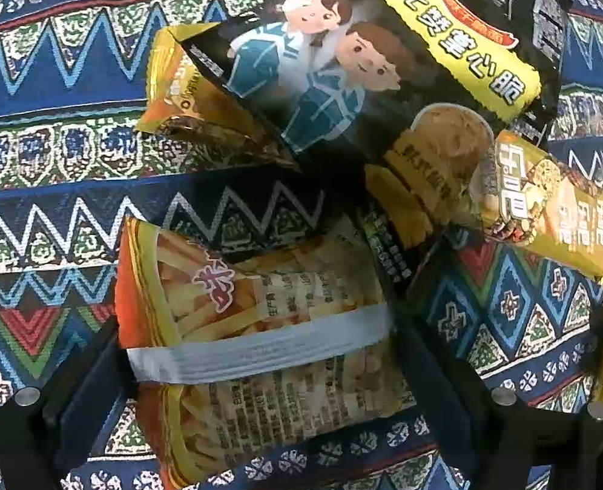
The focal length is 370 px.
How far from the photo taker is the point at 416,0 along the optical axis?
0.085 metres

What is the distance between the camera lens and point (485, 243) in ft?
0.493

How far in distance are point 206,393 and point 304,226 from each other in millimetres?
72

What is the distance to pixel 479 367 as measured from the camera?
0.145 metres

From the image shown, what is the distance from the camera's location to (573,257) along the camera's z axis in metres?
0.127

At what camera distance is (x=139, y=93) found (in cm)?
12.2

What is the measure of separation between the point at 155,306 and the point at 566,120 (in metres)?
0.212

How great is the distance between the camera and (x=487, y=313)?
14.8cm

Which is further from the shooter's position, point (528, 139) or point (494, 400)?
point (528, 139)

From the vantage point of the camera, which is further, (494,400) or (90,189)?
(90,189)

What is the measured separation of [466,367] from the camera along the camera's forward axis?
3.31 inches

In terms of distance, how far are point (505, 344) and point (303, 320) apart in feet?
0.379

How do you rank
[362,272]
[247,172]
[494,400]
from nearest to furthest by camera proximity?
1. [494,400]
2. [362,272]
3. [247,172]

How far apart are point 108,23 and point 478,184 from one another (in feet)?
0.507

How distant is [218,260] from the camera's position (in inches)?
3.60

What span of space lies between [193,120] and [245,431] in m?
0.087

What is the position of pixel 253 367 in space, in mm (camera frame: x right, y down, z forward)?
(-11, 29, 84)

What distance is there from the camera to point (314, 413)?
8.9 cm

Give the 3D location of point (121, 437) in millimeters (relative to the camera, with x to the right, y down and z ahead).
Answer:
(-62, 70, 108)

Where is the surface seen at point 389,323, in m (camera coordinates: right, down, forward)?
(0.024, 0.021, 0.097)

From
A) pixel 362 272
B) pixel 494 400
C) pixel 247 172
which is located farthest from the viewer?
pixel 247 172

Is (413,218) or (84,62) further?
(84,62)

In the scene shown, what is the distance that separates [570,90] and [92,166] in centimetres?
24.0
